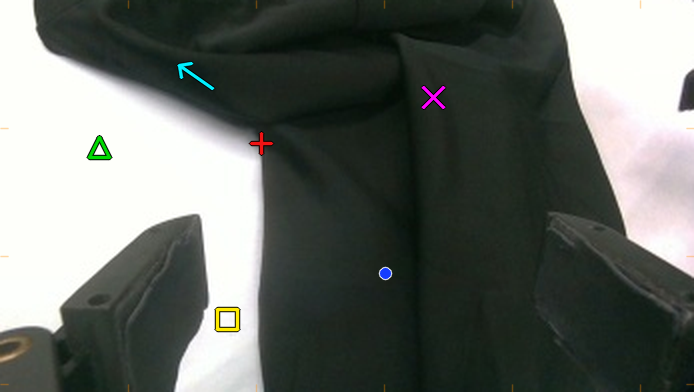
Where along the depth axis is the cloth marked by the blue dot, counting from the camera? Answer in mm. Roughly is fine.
Roughly 173 millimeters
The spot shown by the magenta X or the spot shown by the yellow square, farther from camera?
The spot shown by the magenta X
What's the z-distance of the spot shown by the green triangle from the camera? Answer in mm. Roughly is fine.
Roughly 180 millimeters
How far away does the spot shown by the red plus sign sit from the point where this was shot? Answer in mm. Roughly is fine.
Roughly 197 millimeters
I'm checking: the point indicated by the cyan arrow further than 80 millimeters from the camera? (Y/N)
Y
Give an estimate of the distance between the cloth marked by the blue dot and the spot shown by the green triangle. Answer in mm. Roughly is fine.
Roughly 131 millimeters
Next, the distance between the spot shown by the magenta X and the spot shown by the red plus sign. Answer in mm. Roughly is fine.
Roughly 84 millimeters
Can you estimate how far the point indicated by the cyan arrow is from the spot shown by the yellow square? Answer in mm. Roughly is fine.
Roughly 112 millimeters
